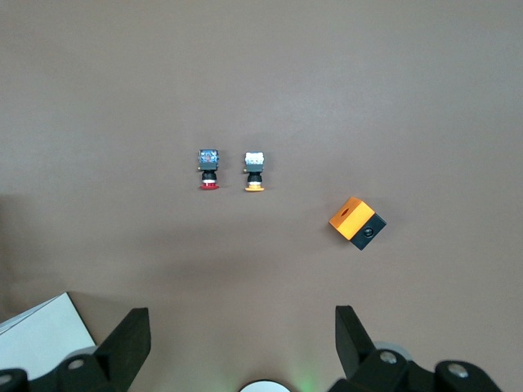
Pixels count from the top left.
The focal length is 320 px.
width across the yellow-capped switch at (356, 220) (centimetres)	8.3
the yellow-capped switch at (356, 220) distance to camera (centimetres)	58.9
